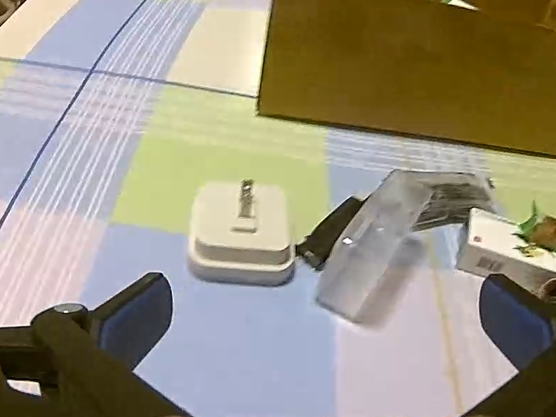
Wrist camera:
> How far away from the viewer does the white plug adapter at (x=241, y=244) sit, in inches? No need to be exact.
12
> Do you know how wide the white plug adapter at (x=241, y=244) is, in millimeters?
62
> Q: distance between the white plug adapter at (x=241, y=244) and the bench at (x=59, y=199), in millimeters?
139
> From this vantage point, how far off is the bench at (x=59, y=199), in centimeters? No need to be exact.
32
